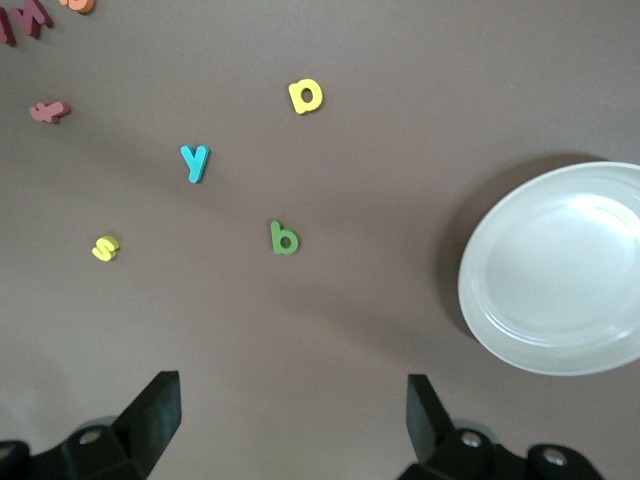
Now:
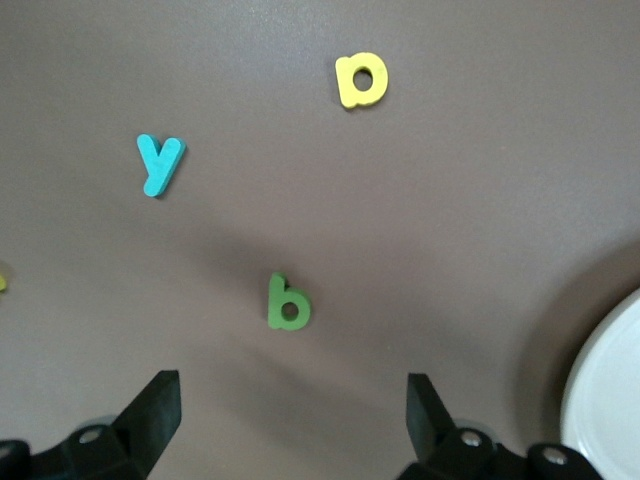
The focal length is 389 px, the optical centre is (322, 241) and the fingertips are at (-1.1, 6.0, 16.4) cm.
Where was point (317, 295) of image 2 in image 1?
[302, 230]
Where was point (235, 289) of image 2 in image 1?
[251, 233]
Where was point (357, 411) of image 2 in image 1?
[336, 301]
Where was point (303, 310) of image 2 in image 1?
[294, 240]
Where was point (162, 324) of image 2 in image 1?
[210, 260]
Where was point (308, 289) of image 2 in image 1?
[295, 227]
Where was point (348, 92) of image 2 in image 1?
[299, 104]
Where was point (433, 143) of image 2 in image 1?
[357, 129]
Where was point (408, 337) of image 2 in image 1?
[361, 251]
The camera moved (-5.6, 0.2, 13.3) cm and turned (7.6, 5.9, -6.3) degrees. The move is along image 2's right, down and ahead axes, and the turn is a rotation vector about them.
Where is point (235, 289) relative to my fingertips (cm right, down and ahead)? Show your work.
Same point in image 1: (251, 233)
Lens distortion: small
With the camera's turn undone = (251, 233) rotated by (-7.6, -5.9, 6.3) degrees = (207, 275)
Shift in x = 207 - 235 = -28 px
Pixels from centre = 207 - 322 = -115 px
Depth = (focal length * move right - pixels from centre * move ahead) / shift = (389 * (-5.6) - (-115) * 13.3) / (-28) = (-2178.4 - (-1529.5)) / (-28) = -648.9 / (-28) = 23.2 cm
Right of the camera = (x - centre x) * depth / focal length = (235 - 322) * 23.2 / 389 = -5.2 cm
Down from the camera = (y - centre y) * depth / focal length = (289 - 241) * 23.2 / 389 = 2.9 cm
From the fingertips = (right, down, depth) - fingertips = (-5.2, 2.9, 23.2) - (-1.1, 6.0, 16.4) = (-4.1, -3.1, 6.8) cm
Between the fingers? no
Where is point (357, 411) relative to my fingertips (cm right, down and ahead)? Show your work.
Same point in image 1: (336, 301)
Lens distortion: small
With the camera's turn undone = (336, 301) rotated by (-7.6, -5.9, 6.3) degrees = (286, 354)
Shift in x = 286 - 357 = -71 px
Pixels from centre = 286 - 322 = -36 px
Depth = (focal length * move right - pixels from centre * move ahead) / shift = (389 * (-5.6) - (-36) * 13.3) / (-71) = (-2178.4 - (-478.8)) / (-71) = -1699.6 / (-71) = 23.9 cm
Right of the camera = (x - centre x) * depth / focal length = (357 - 322) * 23.9 / 389 = 2.2 cm
Down from the camera = (y - centre y) * depth / focal length = (411 - 241) * 23.9 / 389 = 10.4 cm
From the fingertips = (right, down, depth) - fingertips = (2.2, 10.4, 23.9) - (-1.1, 6.0, 16.4) = (3.3, 4.4, 7.5) cm
Between the fingers? no
